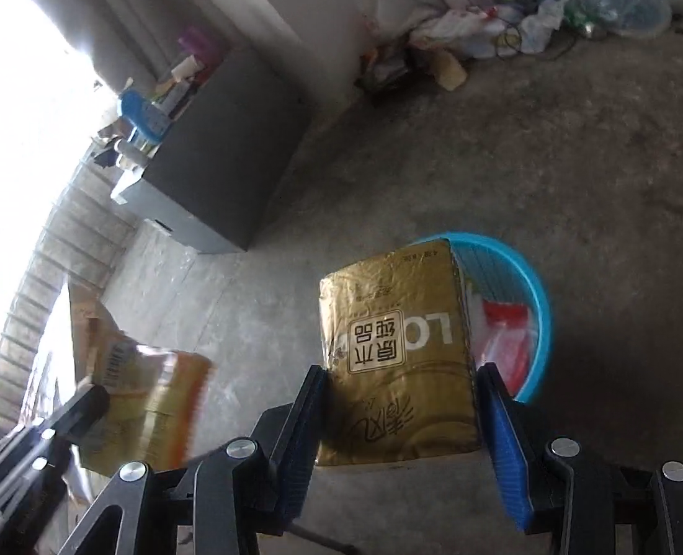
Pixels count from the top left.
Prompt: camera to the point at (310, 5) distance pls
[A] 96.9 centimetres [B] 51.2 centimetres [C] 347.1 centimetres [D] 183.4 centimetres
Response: [A] 96.9 centimetres

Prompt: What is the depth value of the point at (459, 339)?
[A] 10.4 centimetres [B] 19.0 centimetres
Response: [A] 10.4 centimetres

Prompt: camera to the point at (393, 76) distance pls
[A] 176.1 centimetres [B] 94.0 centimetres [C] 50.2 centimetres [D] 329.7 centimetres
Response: [B] 94.0 centimetres

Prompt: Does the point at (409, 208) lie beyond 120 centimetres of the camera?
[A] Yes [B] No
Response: [B] No

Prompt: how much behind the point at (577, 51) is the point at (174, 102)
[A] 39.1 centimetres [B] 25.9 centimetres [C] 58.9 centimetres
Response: [B] 25.9 centimetres

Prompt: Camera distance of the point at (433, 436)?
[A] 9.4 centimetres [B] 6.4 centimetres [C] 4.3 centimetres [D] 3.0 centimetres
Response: [A] 9.4 centimetres

